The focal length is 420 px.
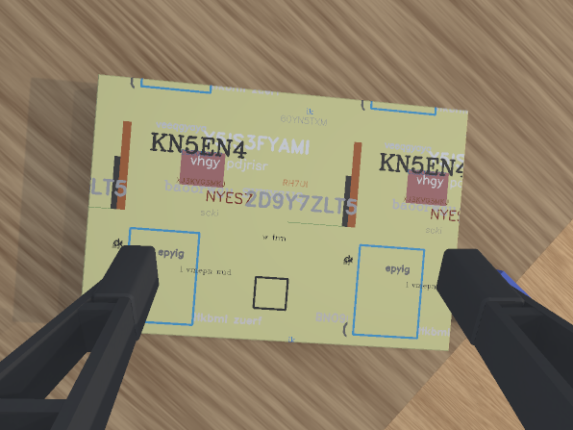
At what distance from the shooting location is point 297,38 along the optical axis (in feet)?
1.016

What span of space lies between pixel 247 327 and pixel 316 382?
0.076m

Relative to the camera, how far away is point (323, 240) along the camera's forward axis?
291mm

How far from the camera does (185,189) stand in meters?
0.276

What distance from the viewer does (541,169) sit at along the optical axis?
0.340 metres

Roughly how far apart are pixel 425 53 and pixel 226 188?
0.182 meters

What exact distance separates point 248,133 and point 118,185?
9.2 cm

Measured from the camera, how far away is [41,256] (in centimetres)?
28.6

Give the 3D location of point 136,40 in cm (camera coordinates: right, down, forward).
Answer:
(-10.7, -12.4, 29.2)

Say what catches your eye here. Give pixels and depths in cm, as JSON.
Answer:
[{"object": "box", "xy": [278, 211], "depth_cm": 28.6}]

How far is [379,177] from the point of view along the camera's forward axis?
0.970ft

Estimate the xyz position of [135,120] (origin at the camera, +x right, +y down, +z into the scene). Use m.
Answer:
(-0.100, -0.062, 0.270)

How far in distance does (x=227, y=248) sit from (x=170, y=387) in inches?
4.45

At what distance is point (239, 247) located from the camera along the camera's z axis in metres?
0.282

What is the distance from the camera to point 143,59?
294 millimetres
